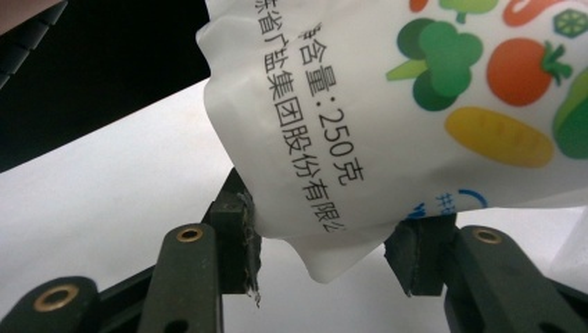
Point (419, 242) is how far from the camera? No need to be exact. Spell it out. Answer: seventy-seven millimetres
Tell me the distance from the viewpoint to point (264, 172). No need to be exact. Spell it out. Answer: seventy-five millimetres
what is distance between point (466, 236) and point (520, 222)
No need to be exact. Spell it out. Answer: one hundred forty-seven millimetres
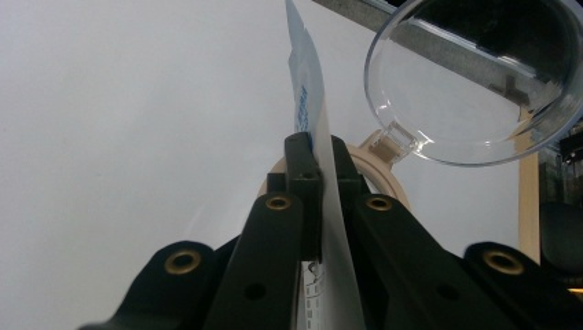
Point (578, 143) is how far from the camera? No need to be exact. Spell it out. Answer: one thousand two hundred seventeen millimetres
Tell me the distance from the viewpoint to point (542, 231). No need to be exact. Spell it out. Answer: three hundred thirty-three millimetres
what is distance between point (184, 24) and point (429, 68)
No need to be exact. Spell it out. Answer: two hundred thirty-eight millimetres
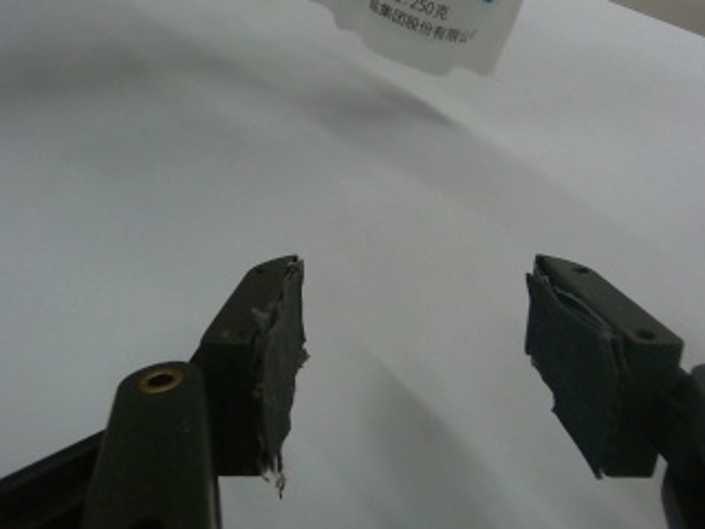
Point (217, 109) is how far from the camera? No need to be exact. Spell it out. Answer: two hundred forty-one millimetres
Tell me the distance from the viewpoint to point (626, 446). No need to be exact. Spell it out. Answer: seventy-one millimetres
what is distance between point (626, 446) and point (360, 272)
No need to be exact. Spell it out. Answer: one hundred fourteen millimetres
